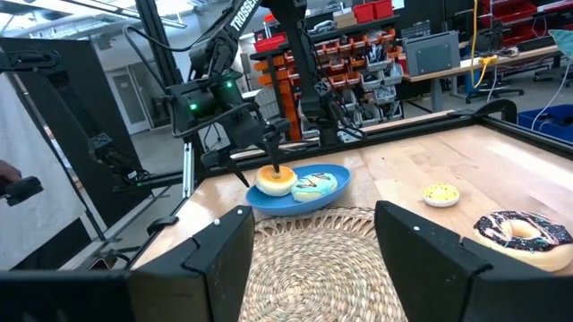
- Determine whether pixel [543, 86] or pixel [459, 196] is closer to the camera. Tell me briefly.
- pixel [459, 196]
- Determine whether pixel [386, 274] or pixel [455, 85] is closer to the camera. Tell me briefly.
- pixel [386, 274]
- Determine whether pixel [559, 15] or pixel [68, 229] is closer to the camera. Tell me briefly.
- pixel [68, 229]
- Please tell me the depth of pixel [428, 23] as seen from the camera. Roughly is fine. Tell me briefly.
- 375 cm, roughly.
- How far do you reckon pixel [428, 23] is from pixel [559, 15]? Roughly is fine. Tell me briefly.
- Best guess: 130 cm.
